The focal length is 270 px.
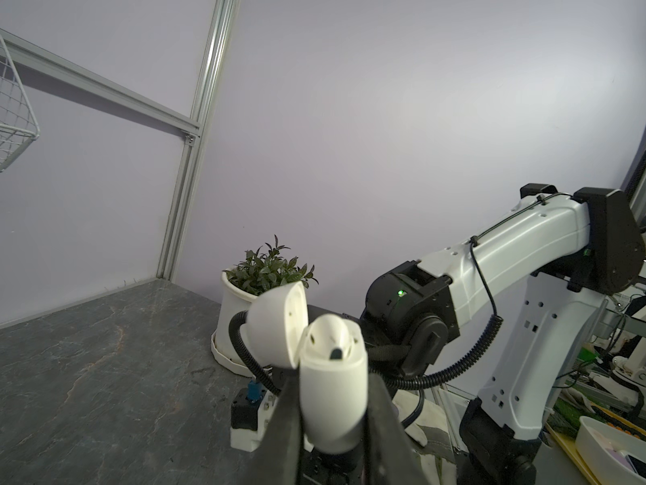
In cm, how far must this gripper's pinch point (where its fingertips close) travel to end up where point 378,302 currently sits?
18.5

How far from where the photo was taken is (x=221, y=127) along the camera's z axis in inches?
28.65

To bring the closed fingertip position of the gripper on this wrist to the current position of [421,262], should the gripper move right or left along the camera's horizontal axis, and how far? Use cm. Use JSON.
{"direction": "right", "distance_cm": 10.4}

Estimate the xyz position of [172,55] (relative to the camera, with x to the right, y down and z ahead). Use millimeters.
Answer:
(-327, -381, 592)

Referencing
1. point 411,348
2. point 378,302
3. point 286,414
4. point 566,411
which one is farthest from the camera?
point 566,411

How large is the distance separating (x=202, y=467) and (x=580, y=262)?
1.650 feet

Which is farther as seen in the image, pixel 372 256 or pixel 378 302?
pixel 372 256

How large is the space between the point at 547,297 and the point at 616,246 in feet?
0.280

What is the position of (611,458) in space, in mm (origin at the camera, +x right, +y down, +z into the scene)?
(542, 379, 505)

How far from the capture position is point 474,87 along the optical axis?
61.8 centimetres

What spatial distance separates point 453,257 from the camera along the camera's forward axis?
10.85 inches

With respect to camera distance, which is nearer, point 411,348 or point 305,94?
point 411,348

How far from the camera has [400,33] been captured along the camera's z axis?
0.633 m

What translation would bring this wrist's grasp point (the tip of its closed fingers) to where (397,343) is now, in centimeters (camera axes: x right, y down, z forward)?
(6.6, 3.5, 15.0)

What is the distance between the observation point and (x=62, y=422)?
333 millimetres

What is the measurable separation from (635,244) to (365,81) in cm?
57.1

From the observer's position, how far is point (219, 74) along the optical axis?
2.318ft

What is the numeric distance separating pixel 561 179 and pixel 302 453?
79.1cm

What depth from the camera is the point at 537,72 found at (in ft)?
1.943

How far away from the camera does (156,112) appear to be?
57.5 cm

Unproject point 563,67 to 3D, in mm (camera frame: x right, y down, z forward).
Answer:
(527, -359, 582)

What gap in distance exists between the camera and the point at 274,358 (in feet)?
0.271

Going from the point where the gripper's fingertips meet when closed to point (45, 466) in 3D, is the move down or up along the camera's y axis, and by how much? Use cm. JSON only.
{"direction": "down", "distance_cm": 16.7}

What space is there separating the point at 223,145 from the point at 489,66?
0.673 metres

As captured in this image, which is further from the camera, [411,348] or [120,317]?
[120,317]

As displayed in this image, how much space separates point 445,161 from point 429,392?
517 mm

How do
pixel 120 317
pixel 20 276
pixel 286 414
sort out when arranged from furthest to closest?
pixel 120 317 → pixel 20 276 → pixel 286 414
